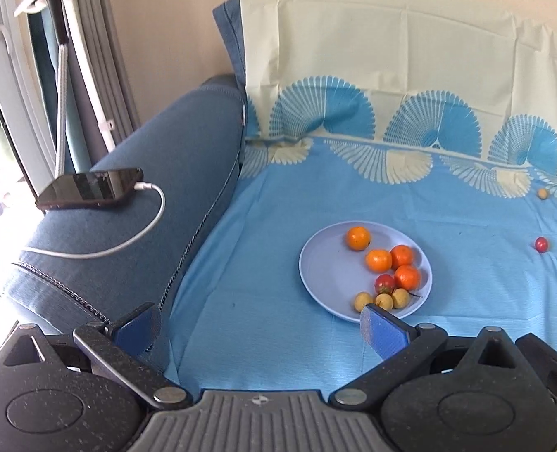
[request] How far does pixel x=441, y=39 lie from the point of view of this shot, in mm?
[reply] Approx. 558 mm.
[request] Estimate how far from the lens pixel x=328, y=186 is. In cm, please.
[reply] Approx. 60.5 cm.
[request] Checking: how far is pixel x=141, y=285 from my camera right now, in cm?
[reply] Approx. 32.4 cm.
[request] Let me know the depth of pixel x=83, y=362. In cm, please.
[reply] Approx. 7.7 cm.
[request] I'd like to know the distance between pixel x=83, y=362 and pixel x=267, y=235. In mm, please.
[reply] Approx. 439 mm.
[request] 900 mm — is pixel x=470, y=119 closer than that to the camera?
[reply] Yes.
